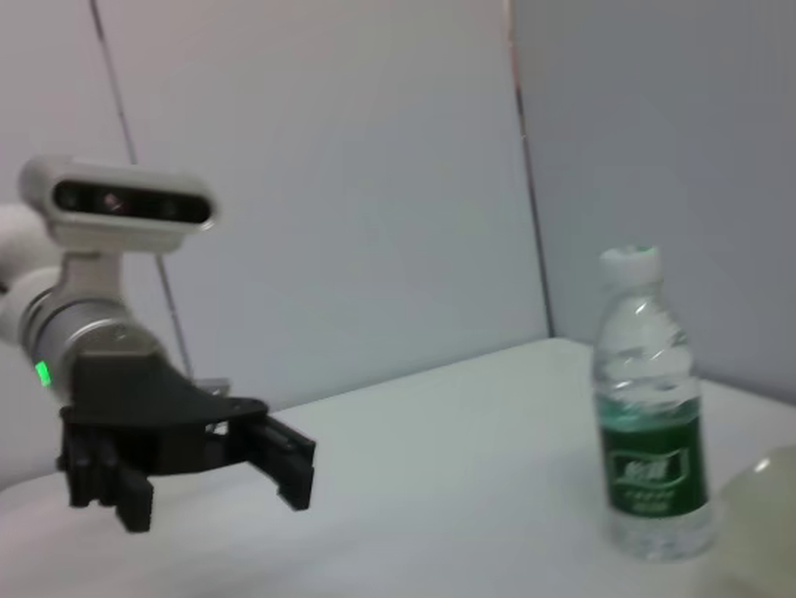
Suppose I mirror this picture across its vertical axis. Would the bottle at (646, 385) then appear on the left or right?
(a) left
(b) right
a

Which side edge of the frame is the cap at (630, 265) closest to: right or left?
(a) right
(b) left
a

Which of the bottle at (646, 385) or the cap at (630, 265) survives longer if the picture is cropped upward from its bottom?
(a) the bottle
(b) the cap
b

